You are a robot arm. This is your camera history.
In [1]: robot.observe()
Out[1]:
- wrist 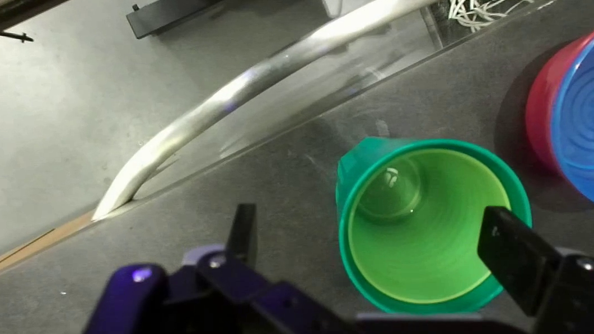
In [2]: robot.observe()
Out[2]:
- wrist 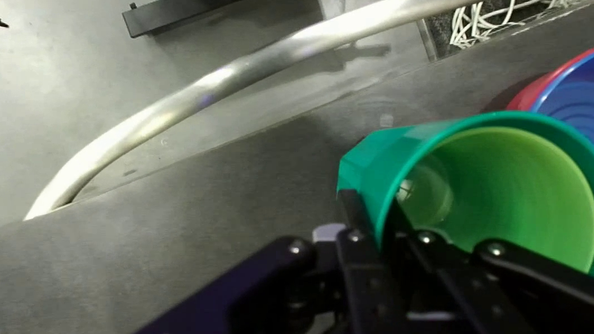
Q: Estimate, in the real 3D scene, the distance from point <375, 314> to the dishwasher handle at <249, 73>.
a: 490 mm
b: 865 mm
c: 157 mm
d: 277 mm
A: d
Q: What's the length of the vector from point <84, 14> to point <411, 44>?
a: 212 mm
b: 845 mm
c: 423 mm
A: b
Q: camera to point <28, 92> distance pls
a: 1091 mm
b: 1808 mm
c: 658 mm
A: a
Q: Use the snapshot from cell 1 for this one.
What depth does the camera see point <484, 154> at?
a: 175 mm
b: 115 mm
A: a
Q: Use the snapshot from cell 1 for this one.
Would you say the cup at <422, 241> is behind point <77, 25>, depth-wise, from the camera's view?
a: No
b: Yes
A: a
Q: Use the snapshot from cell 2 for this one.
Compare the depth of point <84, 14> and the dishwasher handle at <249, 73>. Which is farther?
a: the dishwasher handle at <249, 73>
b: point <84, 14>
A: b
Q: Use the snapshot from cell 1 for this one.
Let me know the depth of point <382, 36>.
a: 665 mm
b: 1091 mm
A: b
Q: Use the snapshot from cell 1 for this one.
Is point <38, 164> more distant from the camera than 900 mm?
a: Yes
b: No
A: a
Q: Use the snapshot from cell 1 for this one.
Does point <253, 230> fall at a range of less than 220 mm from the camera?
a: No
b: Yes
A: b
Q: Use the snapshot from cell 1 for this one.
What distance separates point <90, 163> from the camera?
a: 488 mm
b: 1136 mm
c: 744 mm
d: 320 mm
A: b
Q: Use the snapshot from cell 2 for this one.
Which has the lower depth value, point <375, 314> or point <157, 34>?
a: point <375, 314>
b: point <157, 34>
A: a
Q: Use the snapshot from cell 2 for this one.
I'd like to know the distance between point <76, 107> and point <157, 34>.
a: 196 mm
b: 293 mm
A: b
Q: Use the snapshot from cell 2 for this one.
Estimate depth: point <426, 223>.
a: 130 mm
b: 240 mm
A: b
